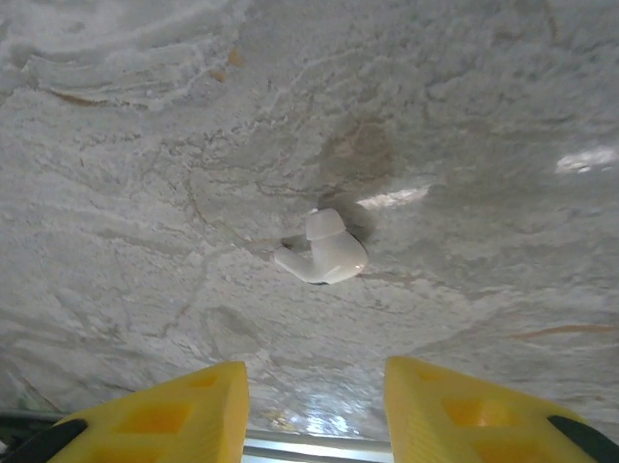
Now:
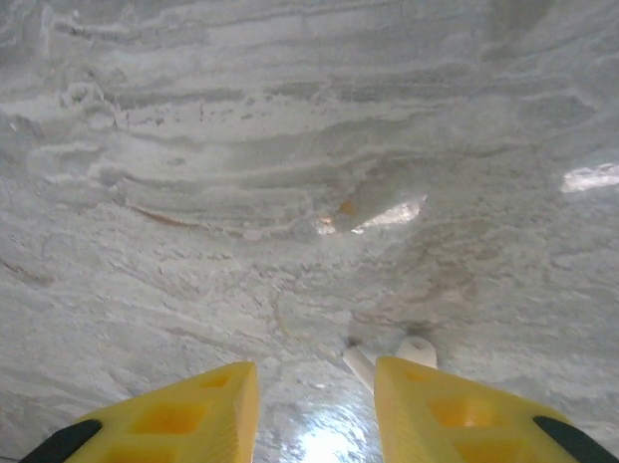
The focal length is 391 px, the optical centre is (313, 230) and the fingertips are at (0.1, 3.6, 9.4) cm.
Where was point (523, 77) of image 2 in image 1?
out of view
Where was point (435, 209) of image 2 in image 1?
[312, 46]
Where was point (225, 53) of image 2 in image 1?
out of view
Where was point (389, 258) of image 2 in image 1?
[280, 113]
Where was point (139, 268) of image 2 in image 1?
[62, 162]
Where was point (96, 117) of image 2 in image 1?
out of view
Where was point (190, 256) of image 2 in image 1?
[106, 140]
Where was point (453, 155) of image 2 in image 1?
out of view
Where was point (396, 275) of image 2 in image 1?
[290, 132]
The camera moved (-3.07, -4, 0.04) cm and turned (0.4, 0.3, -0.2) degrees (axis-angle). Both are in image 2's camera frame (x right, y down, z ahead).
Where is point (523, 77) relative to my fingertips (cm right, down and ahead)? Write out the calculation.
Match in image 1: out of view, so can't triangulate
Estimated depth ≈ 7.6 cm
Right of the camera = (x − centre x) × depth ÷ focal length = (523 − 313) × 7.6 ÷ 391 = 4.1 cm
Down from the camera = (y − centre y) × depth ÷ focal length = (77 − 230) × 7.6 ÷ 391 = -3.0 cm
Offset = (right, down, depth) − fingertips = (4.1, -3.0, 7.6) − (0.1, 3.6, 9.4) = (4.0, -6.6, -1.8) cm
Between the fingers? no
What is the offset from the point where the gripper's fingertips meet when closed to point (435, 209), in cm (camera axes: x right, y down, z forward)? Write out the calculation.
Match in image 1: (312, 46)
Lens distortion: small
Corrected for the turn = (312, 46) rotated by (-0.4, -0.3, 0.2) degrees = (311, 49)
Disparity in y = 49 − 209 = -160 px
Pixels from centre = 49 − 230 = -181 px
Depth = (focal length × move down − pixels from centre × move ahead) ÷ disparity = (391 × (-4) − (-181) × 0.04) ÷ (-160) = (-1564 − (-7.24)) ÷ (-160) = -1556.76 ÷ (-160) = 9.7 cm
Right of the camera = (x − centre x) × depth ÷ focal length = (435 − 313) × 9.7 ÷ 391 = 3.0 cm
Down from the camera = (y − centre y) × depth ÷ focal length = (209 − 230) × 9.7 ÷ 391 = -0.5 cm
Offset = (right, down, depth) − fingertips = (3.0, -0.5, 9.7) − (0.1, 3.6, 9.4) = (2.9, -4.1, 0.3) cm
Between the fingers? no
